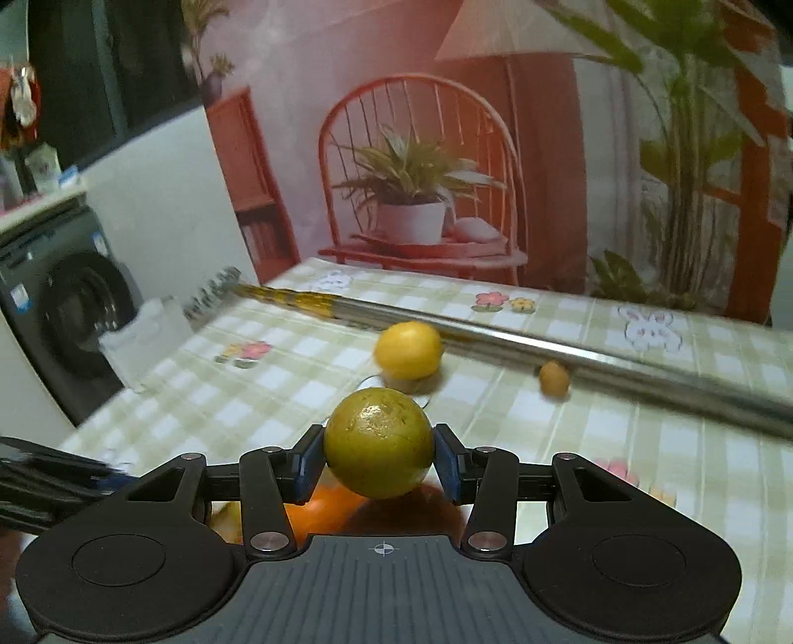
Prompt: What would you say the width of the yellow-green fruit at 378,434 is (centimetres)?
Response: 3.8 centimetres

Prompt: between the yellow-green fruit at 378,434 and the printed bunny at 645,332 which is further from camera
Response: the printed bunny

Prompt: Estimate how far the printed bunny at 645,332 lies from the lemon at 409,349 in the physical scene. [centimetres]
Response: 26.5 centimetres

Prompt: I'm curious how wide the lemon at 409,349 is. [centimetres]
Response: 6.2 centimetres

Prompt: Camera-to-lemon at 409,349 range (centimetres)?
Response: 32.2 centimetres

